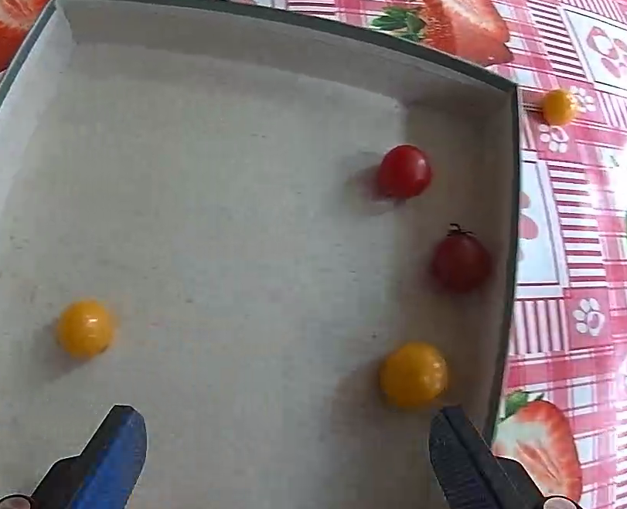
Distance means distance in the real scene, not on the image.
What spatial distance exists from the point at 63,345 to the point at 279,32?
0.15 metres

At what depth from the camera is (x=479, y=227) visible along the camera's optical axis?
19.3cm

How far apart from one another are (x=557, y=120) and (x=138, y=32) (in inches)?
8.35

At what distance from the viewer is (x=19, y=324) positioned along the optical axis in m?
0.16

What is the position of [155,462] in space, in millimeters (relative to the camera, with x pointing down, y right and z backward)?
(76, -58, -157)

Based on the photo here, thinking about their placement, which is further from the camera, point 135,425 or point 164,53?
point 164,53

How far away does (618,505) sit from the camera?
0.588ft

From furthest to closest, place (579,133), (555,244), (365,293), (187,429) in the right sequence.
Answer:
1. (579,133)
2. (555,244)
3. (365,293)
4. (187,429)

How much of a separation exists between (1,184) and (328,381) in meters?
0.16

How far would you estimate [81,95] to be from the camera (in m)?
0.20

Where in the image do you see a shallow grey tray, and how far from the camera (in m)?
(244, 239), 0.185 m

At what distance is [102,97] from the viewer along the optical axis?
0.641ft

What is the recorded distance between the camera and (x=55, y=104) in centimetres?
19.2

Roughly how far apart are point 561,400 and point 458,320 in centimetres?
6.7

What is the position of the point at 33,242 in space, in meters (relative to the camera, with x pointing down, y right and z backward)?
(-0.006, -0.115, -0.174)

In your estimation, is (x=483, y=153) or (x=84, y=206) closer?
(x=84, y=206)

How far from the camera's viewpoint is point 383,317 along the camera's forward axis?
0.604 ft

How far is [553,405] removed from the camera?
18.8cm
